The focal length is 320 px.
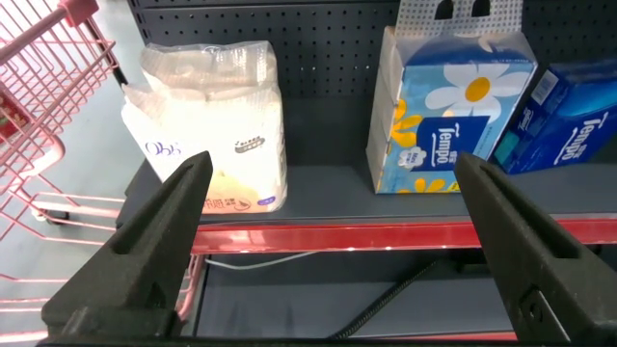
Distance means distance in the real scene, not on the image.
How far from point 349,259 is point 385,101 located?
543mm

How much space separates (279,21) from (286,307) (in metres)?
0.610

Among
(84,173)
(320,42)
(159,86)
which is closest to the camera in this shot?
(159,86)

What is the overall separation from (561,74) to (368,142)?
243mm

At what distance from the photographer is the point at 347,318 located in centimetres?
73.7

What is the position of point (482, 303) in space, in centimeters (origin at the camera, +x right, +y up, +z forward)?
(41.3, -30.9, 75.5)

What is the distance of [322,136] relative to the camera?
529 mm

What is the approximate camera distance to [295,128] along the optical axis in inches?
21.35

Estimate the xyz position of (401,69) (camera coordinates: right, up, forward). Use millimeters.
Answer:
(91, 101, 310)

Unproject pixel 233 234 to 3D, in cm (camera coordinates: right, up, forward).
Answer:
(-9.7, -8.0, 41.6)

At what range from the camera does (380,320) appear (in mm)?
735

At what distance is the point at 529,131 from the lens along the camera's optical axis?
425mm

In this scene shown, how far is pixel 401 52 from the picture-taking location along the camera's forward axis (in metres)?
0.315

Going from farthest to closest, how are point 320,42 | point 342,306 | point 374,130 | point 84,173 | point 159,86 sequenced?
point 84,173 → point 342,306 → point 320,42 → point 374,130 → point 159,86

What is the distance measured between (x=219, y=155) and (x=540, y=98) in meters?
0.402

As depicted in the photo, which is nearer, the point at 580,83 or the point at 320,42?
the point at 580,83

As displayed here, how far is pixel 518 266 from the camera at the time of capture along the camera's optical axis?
8.9cm

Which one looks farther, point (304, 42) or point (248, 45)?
point (304, 42)

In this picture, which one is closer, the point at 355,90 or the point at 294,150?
the point at 294,150

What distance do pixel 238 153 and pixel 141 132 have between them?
0.101 metres

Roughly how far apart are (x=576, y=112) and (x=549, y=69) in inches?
2.50

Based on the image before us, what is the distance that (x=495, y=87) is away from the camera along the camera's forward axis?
0.325 metres

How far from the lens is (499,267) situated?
0.322 feet
